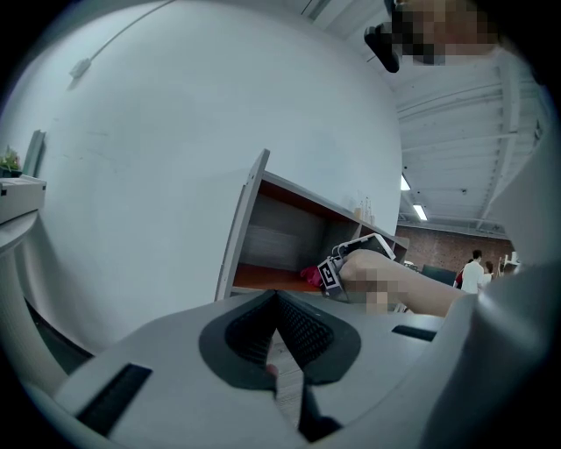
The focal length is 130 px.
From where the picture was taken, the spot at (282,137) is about 15 inches away.
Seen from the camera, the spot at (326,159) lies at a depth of 18 inches.
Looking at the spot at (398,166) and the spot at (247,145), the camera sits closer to the spot at (247,145).
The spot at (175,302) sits 11 inches from the camera.
